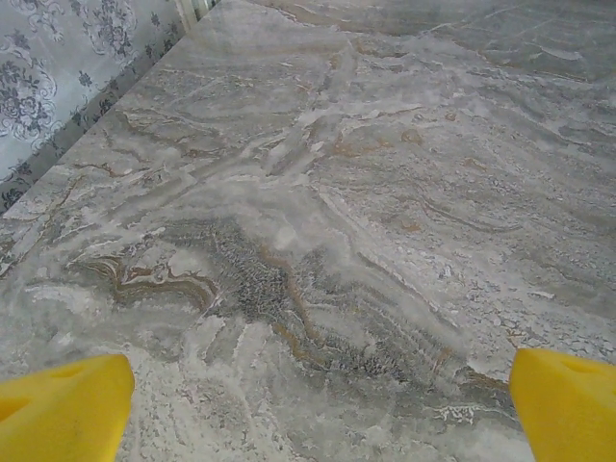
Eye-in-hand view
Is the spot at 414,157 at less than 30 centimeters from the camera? Yes
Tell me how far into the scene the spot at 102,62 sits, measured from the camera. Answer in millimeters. About 331 millimeters.
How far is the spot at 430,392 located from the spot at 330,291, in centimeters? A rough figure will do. They're about 6 centimeters apart.
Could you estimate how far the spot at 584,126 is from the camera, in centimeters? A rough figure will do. Maybe 23 centimeters.
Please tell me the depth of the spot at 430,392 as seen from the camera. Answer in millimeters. 146 millimeters.
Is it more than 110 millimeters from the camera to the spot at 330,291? Yes
